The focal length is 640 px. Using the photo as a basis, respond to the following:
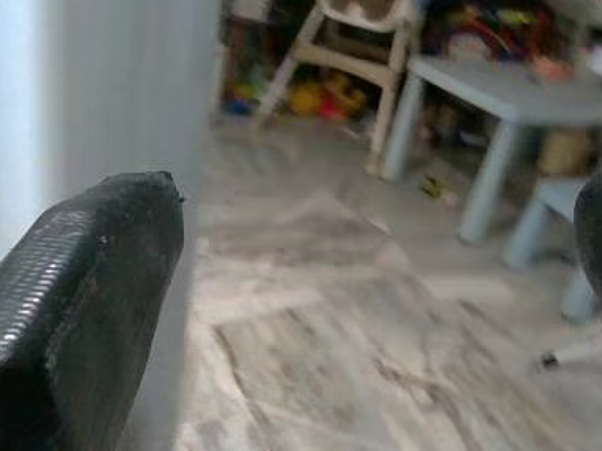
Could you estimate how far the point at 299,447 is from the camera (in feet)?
3.827

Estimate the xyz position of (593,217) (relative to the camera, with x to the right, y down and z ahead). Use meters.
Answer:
(0.045, -0.001, 0.097)

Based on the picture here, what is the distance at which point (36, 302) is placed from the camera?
0.217 feet

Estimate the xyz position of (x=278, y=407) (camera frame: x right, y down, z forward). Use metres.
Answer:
(-0.039, 0.338, 1.236)

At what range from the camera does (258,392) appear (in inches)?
49.78

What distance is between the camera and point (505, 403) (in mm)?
1348

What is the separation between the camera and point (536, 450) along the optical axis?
1248mm

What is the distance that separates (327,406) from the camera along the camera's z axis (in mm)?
1259

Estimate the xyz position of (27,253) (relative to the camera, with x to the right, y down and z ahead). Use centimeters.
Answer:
(-2.9, 0.3, 7.2)

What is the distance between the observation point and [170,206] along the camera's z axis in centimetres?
9.4

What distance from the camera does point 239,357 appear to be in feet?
4.394

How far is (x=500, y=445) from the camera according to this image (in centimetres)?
124.0
